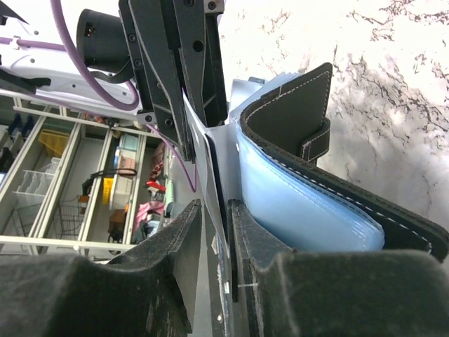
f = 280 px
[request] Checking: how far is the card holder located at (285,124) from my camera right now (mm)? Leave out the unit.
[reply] 155
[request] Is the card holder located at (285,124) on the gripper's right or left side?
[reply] right
